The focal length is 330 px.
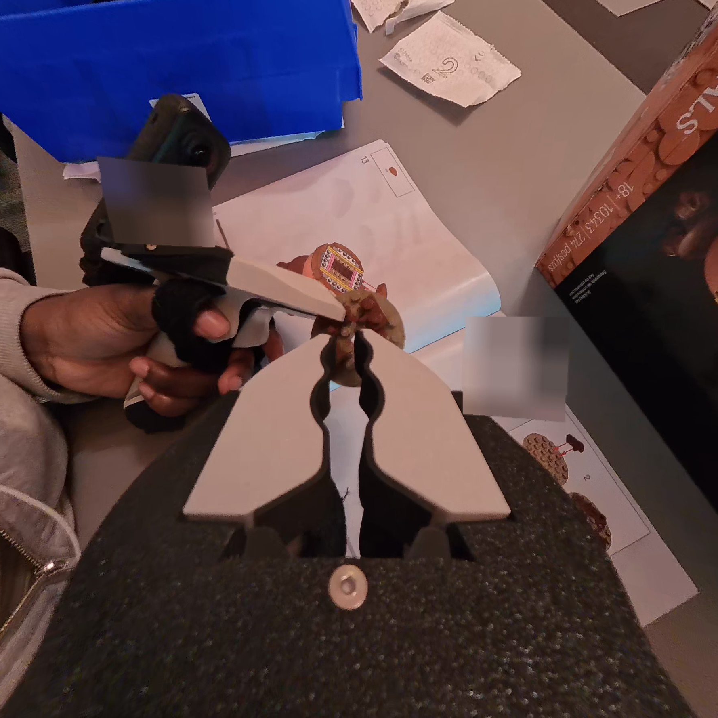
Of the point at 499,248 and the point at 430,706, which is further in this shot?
the point at 499,248

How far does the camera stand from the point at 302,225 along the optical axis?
275 mm

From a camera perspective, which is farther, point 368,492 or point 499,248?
point 499,248

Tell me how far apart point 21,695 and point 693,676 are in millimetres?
286

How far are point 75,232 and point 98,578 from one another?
0.337m

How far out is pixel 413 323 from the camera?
233 mm

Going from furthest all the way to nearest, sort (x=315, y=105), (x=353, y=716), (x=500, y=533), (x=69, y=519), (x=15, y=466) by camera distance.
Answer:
(x=315, y=105) > (x=69, y=519) > (x=15, y=466) > (x=500, y=533) > (x=353, y=716)

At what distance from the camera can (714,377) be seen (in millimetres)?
170

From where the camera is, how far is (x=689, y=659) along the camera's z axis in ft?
0.582

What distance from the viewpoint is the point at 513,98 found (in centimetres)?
31.5

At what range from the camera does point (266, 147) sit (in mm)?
302

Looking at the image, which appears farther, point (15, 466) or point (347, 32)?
point (347, 32)

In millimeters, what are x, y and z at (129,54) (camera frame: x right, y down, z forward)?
(-159, -210, 222)

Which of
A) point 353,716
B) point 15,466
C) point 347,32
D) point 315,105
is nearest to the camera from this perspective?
point 353,716

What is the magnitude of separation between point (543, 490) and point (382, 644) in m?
0.045

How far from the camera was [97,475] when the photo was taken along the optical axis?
21.2 centimetres

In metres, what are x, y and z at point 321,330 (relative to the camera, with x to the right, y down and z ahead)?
(-0.019, -0.014, 0.162)

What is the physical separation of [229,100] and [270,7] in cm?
7.4

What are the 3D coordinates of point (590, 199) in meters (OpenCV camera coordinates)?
(0.135, -0.093, 0.195)

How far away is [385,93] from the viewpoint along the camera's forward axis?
12.66 inches

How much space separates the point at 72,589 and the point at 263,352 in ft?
0.533

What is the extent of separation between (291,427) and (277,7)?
0.276 metres

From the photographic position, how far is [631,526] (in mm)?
198
